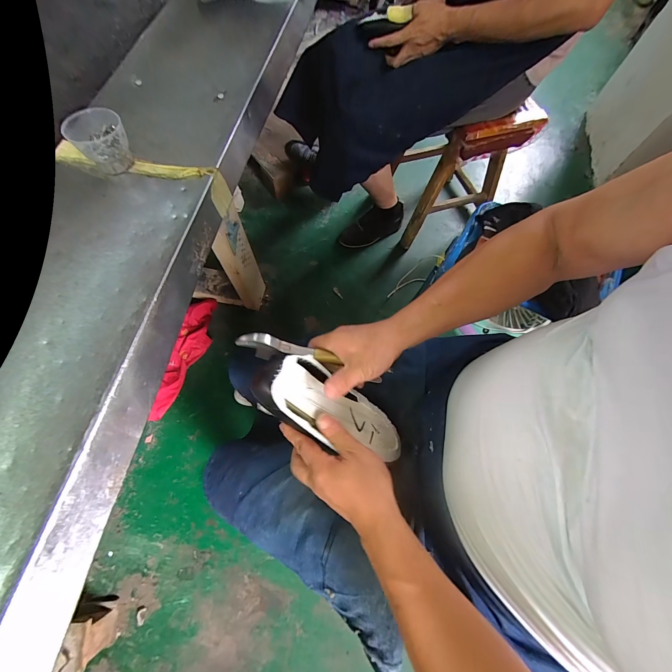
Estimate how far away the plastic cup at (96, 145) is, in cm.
38.4
